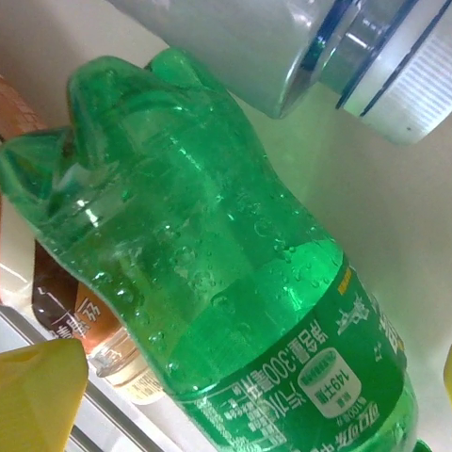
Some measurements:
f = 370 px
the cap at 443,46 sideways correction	31 millimetres right
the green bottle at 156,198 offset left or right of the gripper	22 millimetres left
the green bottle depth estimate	74 millimetres
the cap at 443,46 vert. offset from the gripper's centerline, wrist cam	71 millimetres up
